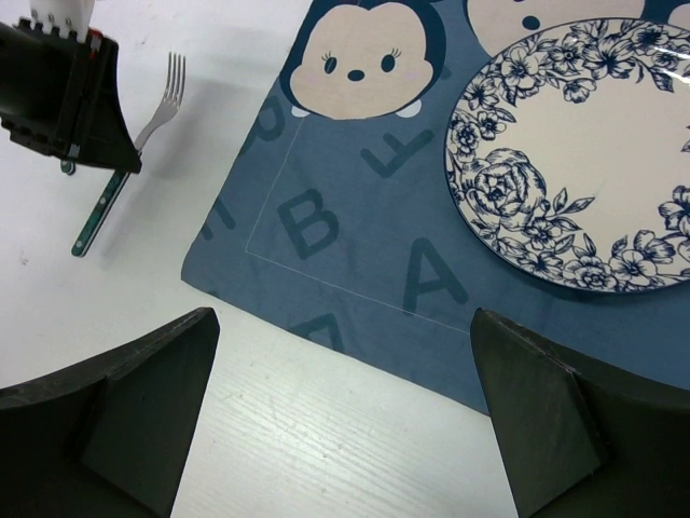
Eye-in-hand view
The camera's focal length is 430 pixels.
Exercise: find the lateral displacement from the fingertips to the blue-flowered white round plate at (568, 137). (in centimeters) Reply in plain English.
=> Laterally, the blue-flowered white round plate lies away from the gripper tips by 17.2 centimetres to the right.
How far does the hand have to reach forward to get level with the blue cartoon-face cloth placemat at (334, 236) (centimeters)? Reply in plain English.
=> The remaining forward travel before the fingers are even with the blue cartoon-face cloth placemat is 16.5 centimetres.
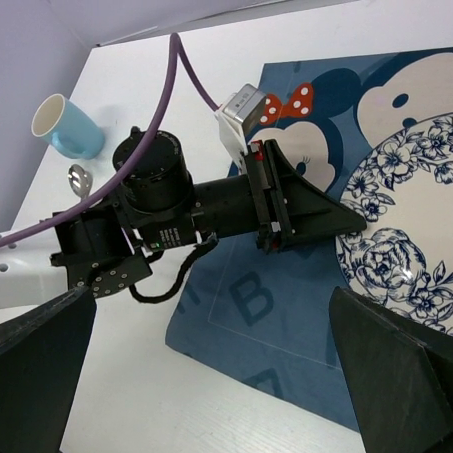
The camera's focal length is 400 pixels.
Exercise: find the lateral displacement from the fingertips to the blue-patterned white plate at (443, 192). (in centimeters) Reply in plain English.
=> Laterally, the blue-patterned white plate lies away from the gripper tips by 22.1 centimetres to the right.
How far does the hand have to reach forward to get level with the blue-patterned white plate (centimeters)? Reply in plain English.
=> The remaining forward travel before the fingers are even with the blue-patterned white plate is 19.7 centimetres.
